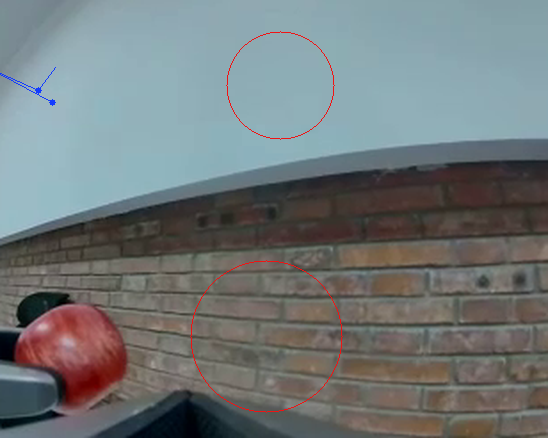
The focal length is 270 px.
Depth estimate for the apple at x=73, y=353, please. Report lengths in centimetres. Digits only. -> 11.5
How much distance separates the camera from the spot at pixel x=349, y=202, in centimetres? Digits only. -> 60.7
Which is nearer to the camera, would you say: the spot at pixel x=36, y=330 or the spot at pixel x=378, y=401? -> spot at pixel x=36, y=330
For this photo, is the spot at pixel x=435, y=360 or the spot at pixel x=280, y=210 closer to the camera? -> spot at pixel x=435, y=360
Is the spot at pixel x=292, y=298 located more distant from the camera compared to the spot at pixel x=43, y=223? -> No
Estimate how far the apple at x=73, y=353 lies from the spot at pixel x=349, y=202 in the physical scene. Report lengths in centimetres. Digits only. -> 57.7
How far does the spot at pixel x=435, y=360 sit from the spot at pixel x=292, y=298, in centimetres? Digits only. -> 32.4
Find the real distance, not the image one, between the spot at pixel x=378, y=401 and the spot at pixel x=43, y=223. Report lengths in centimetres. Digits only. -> 116.5
